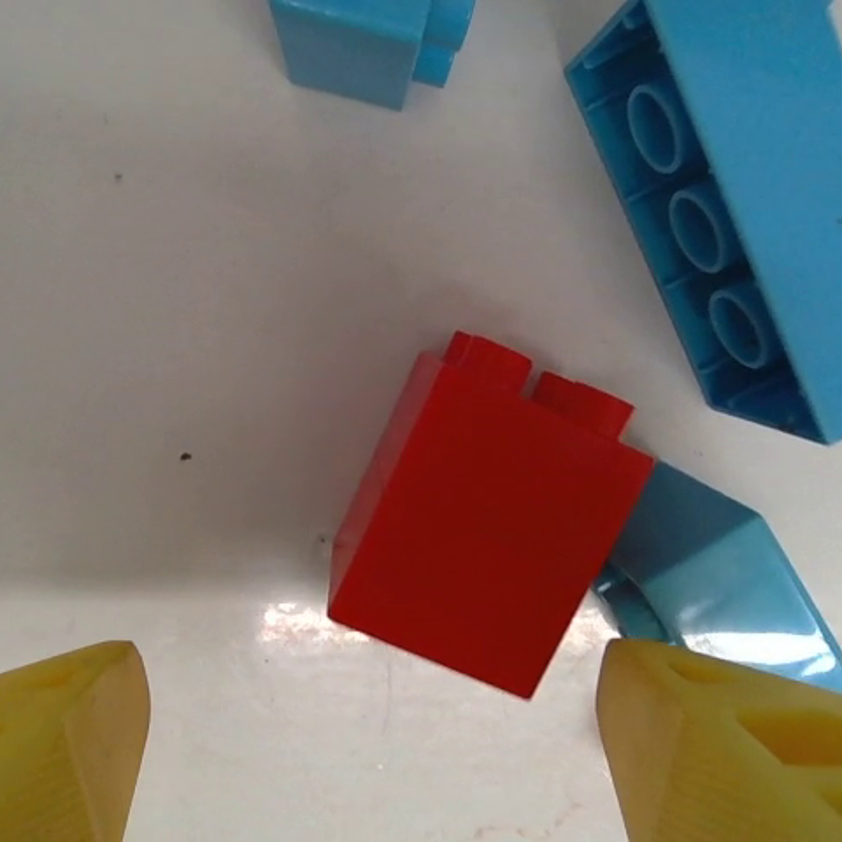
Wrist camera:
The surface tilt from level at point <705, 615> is 1 degree.
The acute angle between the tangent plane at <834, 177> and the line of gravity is 89 degrees.
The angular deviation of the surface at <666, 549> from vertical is 0 degrees.
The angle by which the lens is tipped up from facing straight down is 11 degrees.
